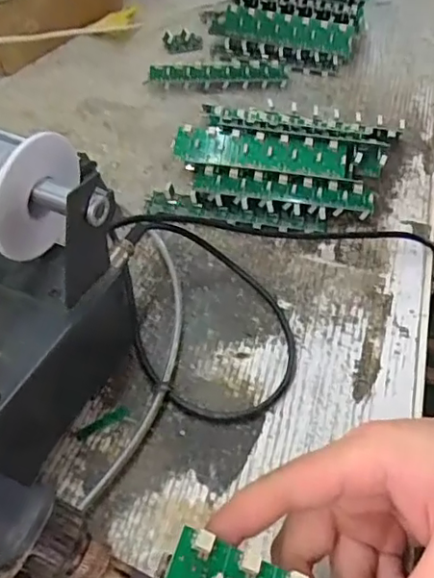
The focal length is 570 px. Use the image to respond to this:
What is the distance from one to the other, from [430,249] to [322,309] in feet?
0.324

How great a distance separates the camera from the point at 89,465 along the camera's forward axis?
313mm

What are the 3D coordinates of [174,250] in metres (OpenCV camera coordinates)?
(-0.030, -0.028, 0.408)

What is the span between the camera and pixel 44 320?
289 millimetres

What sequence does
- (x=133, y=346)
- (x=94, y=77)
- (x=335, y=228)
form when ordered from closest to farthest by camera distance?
(x=133, y=346), (x=335, y=228), (x=94, y=77)

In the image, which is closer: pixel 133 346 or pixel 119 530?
pixel 119 530

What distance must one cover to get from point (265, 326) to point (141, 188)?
16.2 cm

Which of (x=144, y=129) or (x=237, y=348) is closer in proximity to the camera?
(x=237, y=348)

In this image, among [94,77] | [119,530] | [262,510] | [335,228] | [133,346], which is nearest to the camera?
[262,510]

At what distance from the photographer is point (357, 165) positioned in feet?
1.475

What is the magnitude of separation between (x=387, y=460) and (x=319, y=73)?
441mm

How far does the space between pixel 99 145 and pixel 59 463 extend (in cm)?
27.7

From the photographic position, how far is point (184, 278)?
0.396 metres

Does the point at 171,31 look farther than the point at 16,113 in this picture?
Yes

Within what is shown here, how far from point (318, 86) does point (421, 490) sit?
0.434 metres

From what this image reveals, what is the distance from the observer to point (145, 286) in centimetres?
39.1

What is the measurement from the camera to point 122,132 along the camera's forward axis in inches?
19.84

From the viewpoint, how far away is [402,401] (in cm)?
33.6

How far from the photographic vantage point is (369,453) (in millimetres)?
232

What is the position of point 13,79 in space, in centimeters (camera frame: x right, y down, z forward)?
(-19.8, -20.6, 55.3)

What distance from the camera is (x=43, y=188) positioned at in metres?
0.280

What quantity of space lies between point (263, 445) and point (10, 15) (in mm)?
453

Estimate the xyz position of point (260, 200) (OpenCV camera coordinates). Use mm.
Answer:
(33, -68, 426)
